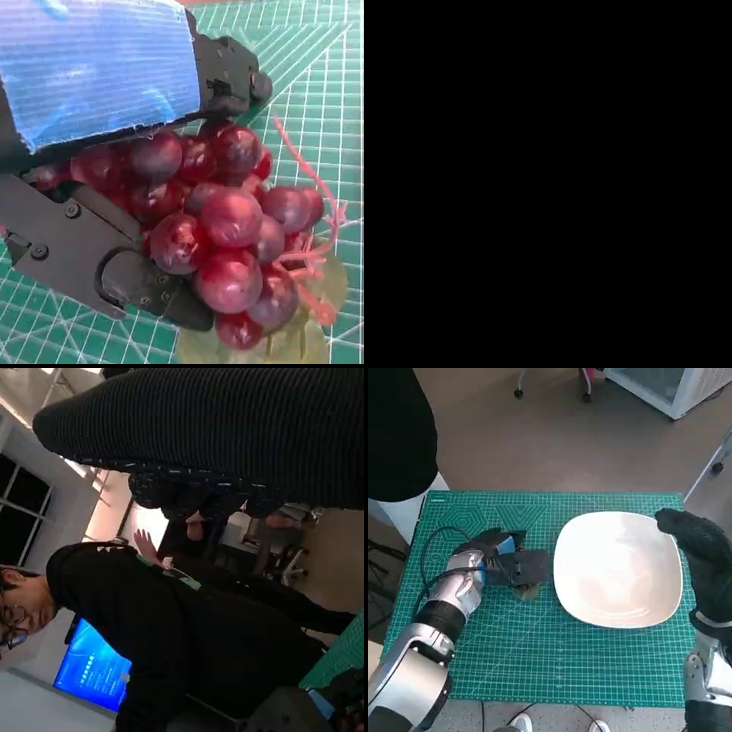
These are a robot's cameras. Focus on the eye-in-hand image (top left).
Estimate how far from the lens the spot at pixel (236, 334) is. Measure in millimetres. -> Depth: 92mm.
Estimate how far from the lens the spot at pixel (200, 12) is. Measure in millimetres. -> Depth: 270mm.
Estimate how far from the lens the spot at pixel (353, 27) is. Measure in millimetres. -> Depth: 207mm.
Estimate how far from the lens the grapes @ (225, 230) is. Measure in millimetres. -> Depth: 84mm.
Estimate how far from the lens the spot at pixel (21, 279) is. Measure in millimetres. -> Depth: 161mm.
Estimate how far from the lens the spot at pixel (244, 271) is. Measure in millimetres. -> Depth: 82mm.
